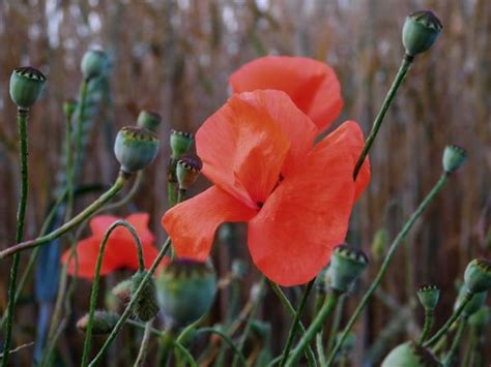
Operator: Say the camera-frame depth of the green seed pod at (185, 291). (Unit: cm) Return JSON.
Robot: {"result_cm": 27.4}
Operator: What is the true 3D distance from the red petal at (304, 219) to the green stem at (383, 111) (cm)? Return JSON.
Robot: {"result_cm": 5.1}
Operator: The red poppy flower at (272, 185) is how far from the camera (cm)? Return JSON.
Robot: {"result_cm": 38.8}
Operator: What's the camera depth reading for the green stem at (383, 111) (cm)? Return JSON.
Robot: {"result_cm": 33.7}
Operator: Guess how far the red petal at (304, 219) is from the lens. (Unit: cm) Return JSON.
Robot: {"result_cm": 37.0}
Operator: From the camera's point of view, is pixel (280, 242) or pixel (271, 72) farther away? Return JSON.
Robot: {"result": "pixel (271, 72)"}
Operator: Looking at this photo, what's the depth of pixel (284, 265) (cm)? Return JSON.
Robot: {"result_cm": 35.9}
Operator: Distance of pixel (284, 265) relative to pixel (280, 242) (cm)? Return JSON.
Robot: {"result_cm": 1.0}
